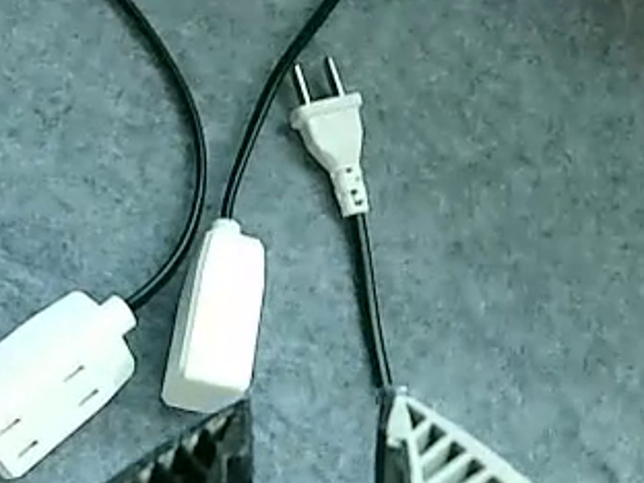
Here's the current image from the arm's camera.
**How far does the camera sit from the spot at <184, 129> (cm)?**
About 30.6 centimeters

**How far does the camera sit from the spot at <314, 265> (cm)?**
About 30.7 centimeters

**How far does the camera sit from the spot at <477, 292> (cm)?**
About 32.2 centimeters

